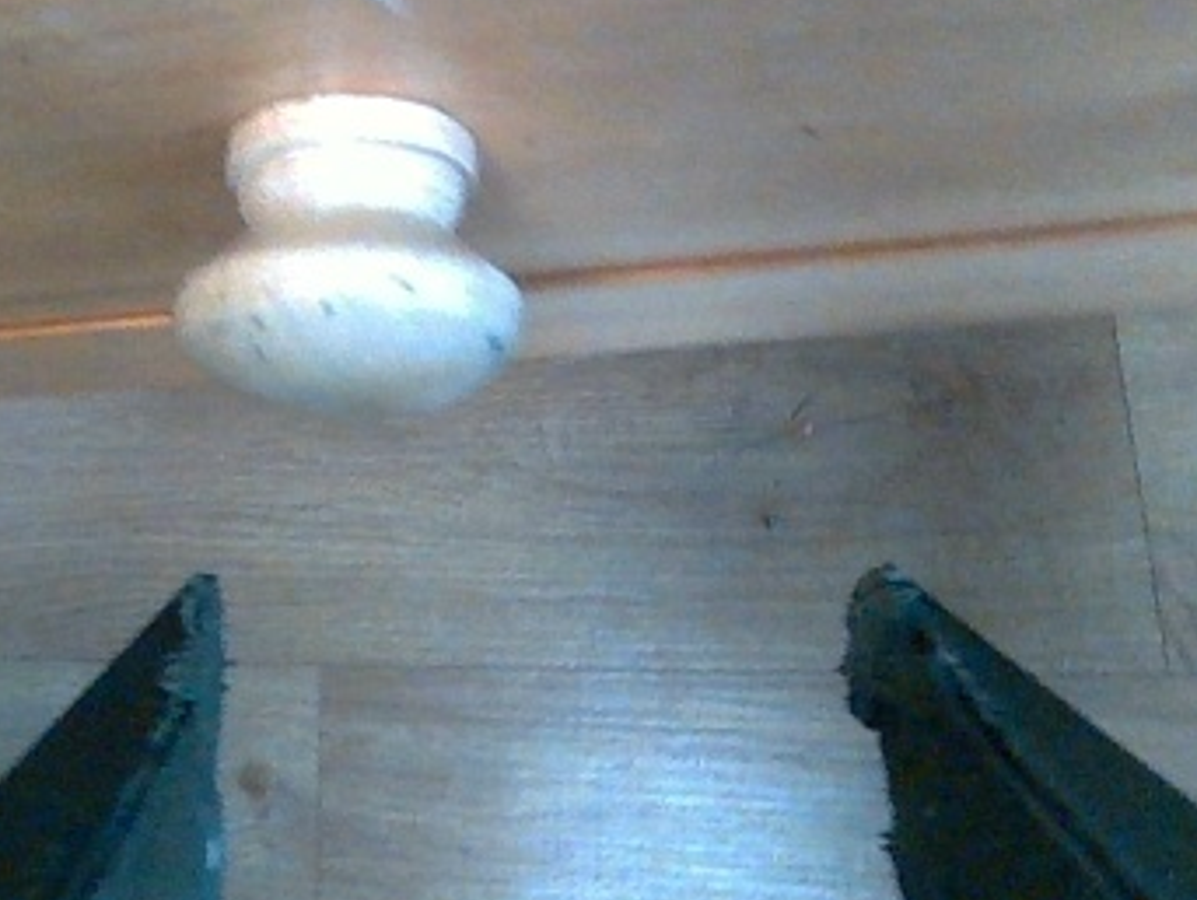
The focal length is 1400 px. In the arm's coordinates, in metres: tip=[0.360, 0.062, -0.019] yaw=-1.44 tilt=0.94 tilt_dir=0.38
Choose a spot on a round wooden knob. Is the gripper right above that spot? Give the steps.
Round wooden knob: at (348, 260)
Where the gripper would land: (793, 786)
Gap right in the picture: about -0.008 m
Gap up in the picture: about 0.022 m
Picture right, in the arm's axes = (cos(yaw), sin(yaw)) = (cos(-1.44), sin(-1.44)) = (0.130, -0.991)
Picture up, in the arm's axes = (-sin(yaw), cos(yaw)) = (0.991, 0.130)
Move = gap right * picture right + gap up * picture up = -0.008 * (0.130, -0.991) + 0.022 * (0.991, 0.130) = (0.021, 0.011) m
New position = tip + move = (0.360, 0.062) + (0.021, 0.011) = (0.381, 0.073) m
Length of the move = sqrt(0.021^2 + 0.011^2) = 0.024 m
Lined up (within 0.02 m)? 0.024 >= 0.02, so no
